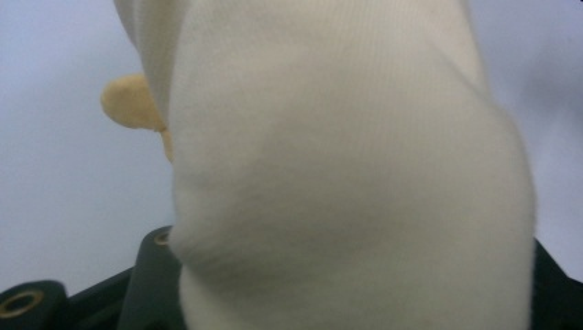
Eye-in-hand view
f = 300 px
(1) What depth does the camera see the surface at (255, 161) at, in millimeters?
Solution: Close to 53 mm.
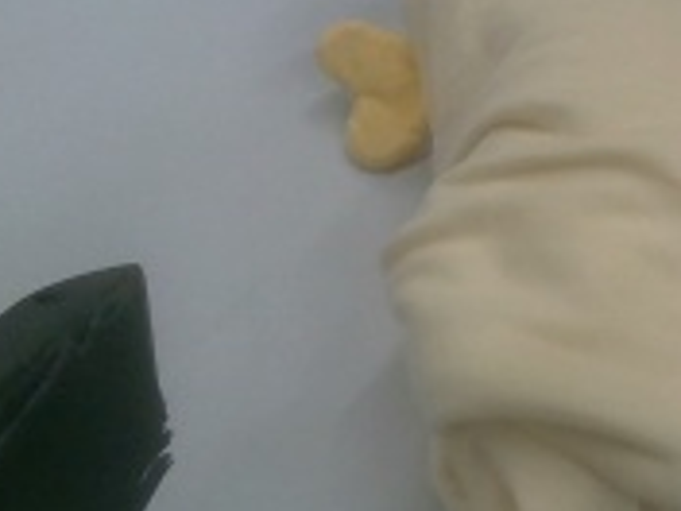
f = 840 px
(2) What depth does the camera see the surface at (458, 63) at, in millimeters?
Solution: Close to 209 mm.
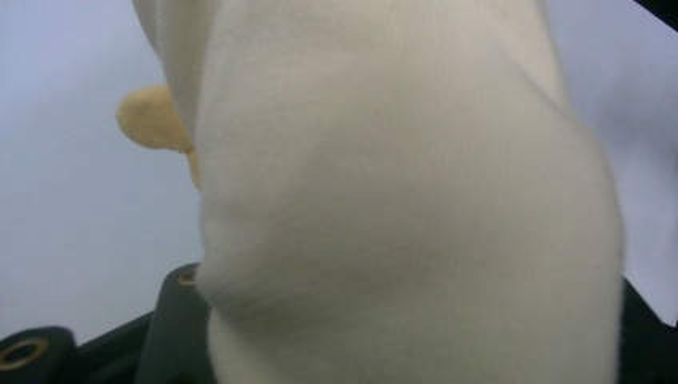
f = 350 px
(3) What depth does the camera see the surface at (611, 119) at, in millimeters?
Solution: Close to 326 mm.
